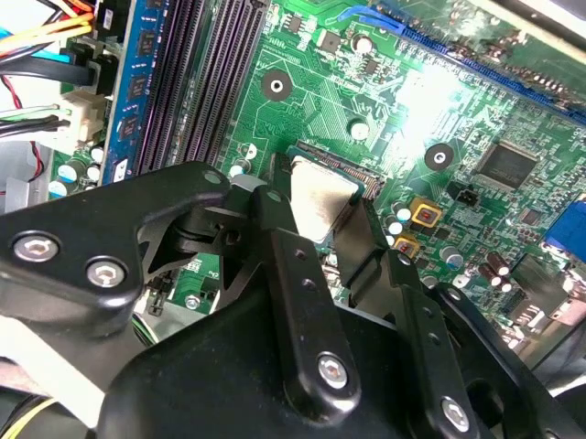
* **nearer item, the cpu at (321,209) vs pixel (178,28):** pixel (178,28)
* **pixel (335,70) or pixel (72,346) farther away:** pixel (335,70)
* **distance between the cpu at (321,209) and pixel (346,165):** 2.2 centimeters
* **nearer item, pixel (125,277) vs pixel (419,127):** pixel (125,277)
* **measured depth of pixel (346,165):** 15.7 centimeters
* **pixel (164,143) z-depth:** 15.1 centimeters
